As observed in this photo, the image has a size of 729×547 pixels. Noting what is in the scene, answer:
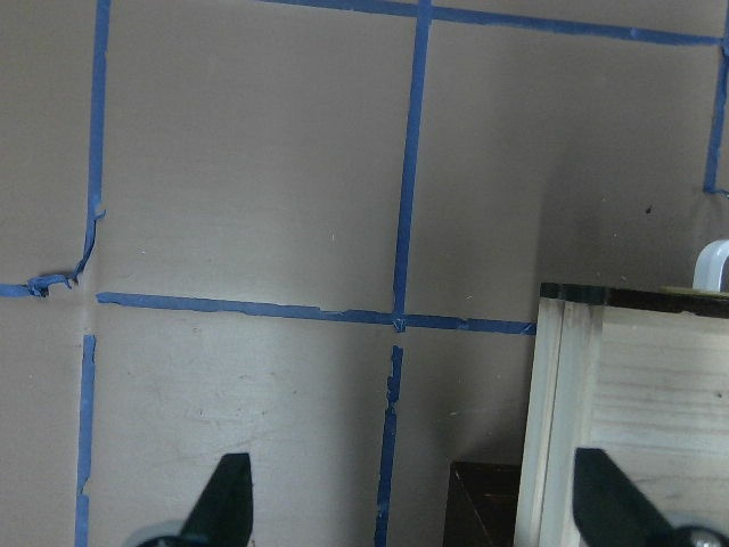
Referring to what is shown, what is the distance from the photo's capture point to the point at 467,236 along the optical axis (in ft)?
1.378

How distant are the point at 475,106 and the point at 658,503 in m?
0.299

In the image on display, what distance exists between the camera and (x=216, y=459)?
0.424 m

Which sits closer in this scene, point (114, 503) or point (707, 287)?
point (707, 287)

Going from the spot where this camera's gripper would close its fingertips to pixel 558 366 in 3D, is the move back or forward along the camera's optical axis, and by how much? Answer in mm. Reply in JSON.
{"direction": "forward", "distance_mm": 127}

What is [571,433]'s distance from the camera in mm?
273

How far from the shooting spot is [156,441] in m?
0.420

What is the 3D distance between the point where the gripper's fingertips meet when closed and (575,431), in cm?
14.5

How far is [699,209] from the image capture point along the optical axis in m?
0.427

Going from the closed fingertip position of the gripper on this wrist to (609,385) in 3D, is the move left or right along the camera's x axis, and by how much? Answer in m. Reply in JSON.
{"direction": "right", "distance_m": 0.130}

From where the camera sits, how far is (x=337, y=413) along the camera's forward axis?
42.5 centimetres

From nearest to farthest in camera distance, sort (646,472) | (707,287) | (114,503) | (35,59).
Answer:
(707,287)
(646,472)
(35,59)
(114,503)

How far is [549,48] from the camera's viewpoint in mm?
412

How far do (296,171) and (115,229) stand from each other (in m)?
0.146

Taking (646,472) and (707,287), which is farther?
(646,472)

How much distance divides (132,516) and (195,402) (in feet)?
0.350

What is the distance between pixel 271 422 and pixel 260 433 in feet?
0.043

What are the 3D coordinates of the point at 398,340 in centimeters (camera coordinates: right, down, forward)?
(2.4, 5.2, 42.3)

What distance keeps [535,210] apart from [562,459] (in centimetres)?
20.8

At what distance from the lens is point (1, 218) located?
40.2 centimetres

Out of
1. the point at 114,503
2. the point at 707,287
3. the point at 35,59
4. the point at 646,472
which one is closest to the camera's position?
the point at 707,287

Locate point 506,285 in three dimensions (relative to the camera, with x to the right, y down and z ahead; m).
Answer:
(0.111, 0.008, 0.424)

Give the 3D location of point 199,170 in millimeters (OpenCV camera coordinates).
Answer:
(-129, -81, 407)

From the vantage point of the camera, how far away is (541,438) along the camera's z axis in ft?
0.982

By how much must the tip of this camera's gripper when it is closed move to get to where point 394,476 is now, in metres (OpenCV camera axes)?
(0.010, 0.107, 0.271)

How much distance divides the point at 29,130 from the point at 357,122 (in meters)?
0.249

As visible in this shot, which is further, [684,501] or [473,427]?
[473,427]
